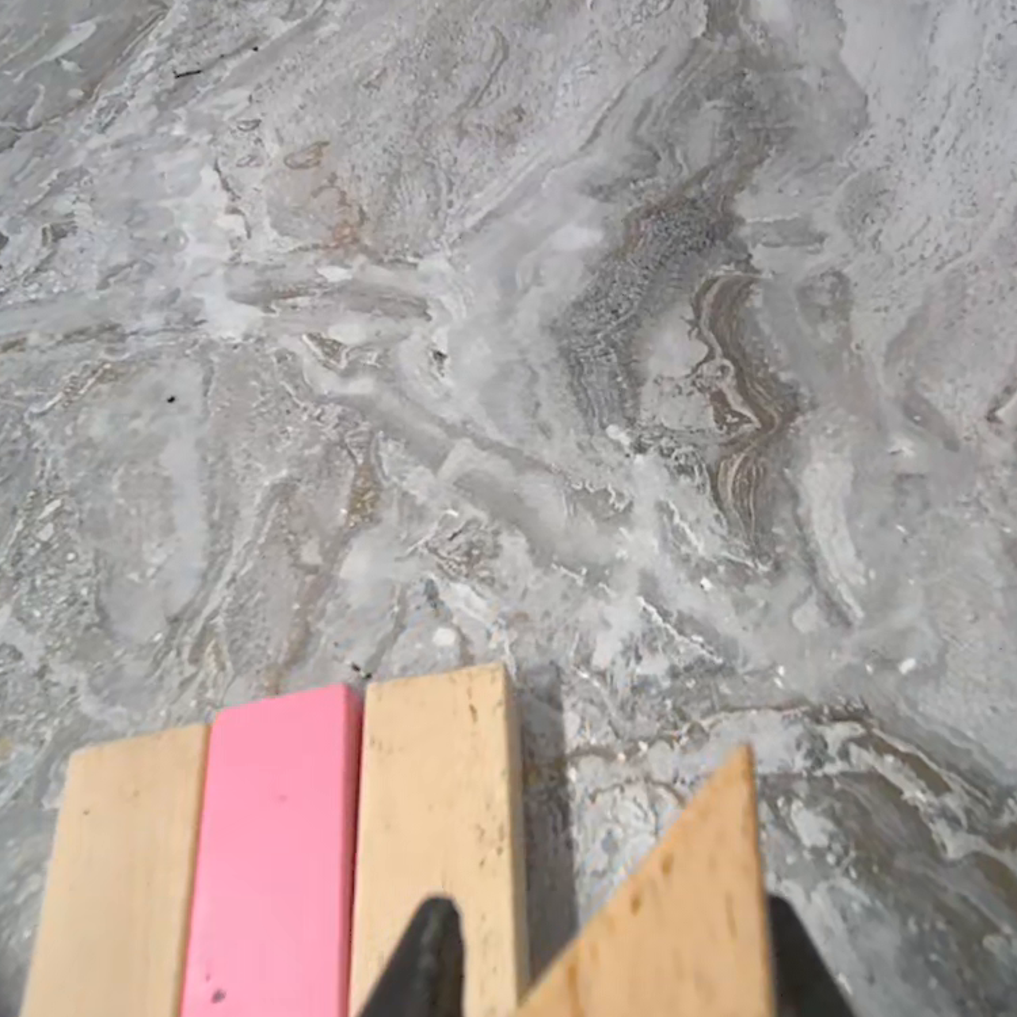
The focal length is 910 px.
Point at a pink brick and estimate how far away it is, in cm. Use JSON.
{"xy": [265, 990], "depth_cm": 15.2}
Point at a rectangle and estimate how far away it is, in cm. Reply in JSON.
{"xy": [111, 934], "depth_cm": 16.1}
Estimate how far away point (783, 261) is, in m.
0.254
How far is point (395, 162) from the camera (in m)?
0.300
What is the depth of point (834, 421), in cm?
22.2
